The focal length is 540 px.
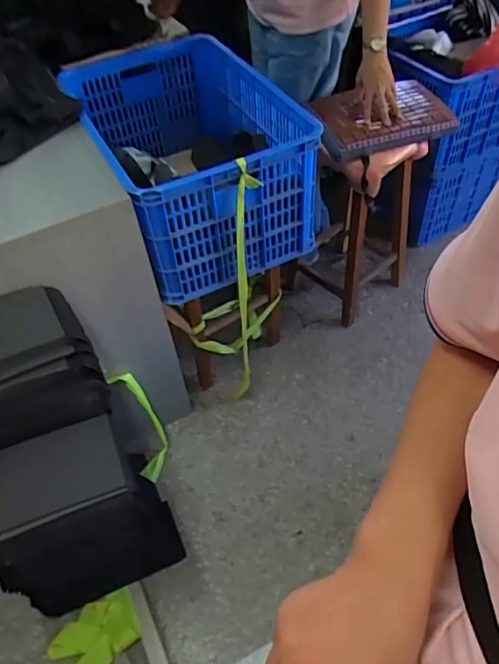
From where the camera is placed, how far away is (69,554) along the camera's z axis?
1001 mm

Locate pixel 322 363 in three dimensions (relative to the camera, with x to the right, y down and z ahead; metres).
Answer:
(0.215, 0.092, 1.579)

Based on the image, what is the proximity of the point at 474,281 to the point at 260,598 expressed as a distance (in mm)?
1049

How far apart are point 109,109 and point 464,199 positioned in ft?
3.787

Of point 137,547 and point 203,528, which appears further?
point 203,528

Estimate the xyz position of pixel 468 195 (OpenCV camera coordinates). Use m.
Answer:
(0.726, -0.451, 1.769)

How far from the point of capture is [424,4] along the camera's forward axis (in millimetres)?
1667

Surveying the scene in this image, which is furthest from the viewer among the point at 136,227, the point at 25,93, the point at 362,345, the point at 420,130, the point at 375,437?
the point at 362,345

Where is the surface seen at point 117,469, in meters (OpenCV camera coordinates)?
(-0.226, 0.237, 0.924)

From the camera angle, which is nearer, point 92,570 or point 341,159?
point 92,570

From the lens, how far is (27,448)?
0.960 m

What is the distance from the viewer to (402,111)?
1.292m

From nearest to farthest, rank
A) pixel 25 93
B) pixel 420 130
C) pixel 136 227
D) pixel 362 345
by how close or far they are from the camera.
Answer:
pixel 136 227, pixel 25 93, pixel 420 130, pixel 362 345

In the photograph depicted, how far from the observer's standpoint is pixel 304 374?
1.562 meters

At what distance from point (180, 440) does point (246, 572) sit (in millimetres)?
397

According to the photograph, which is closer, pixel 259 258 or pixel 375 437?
pixel 259 258

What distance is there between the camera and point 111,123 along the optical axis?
1.368 m

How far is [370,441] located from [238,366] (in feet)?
1.414

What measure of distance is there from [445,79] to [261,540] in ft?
4.328

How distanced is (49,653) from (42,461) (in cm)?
49.6

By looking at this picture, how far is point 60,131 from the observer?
3.649 ft

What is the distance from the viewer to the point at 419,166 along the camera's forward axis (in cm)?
144.4

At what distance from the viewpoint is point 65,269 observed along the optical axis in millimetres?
1004
